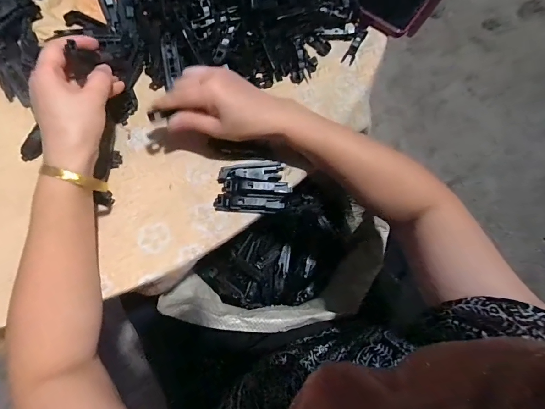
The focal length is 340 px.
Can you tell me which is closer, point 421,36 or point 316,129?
point 316,129

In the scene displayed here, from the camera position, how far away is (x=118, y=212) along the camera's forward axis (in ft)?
1.205

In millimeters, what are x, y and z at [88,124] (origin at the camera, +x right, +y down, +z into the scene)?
(-159, -70, 283)

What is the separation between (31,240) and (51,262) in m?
0.025

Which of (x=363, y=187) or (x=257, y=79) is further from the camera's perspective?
(x=257, y=79)

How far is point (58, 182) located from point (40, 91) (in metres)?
0.077

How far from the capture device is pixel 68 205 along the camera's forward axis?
0.280 metres

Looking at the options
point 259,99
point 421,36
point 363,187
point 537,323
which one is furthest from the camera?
point 421,36

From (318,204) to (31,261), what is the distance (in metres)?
0.522

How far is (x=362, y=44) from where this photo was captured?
1.459 ft

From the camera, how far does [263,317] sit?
1.665 feet

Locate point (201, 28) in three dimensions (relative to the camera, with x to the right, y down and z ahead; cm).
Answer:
(-8.2, -20.3, 38.5)

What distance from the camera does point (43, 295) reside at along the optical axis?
0.929ft

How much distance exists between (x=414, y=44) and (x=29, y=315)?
1501 millimetres

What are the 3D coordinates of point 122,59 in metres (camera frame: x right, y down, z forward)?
(-0.176, -0.169, 0.383)

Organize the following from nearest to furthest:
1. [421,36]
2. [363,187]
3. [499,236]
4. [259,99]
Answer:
[259,99]
[363,187]
[421,36]
[499,236]

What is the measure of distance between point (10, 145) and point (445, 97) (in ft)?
4.834

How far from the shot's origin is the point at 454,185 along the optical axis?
1.685 metres

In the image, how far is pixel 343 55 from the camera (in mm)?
441

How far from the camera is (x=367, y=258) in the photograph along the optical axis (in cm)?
59.4

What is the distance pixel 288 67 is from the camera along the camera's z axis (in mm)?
425

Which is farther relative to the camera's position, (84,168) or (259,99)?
(259,99)

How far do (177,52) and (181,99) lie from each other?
101 mm
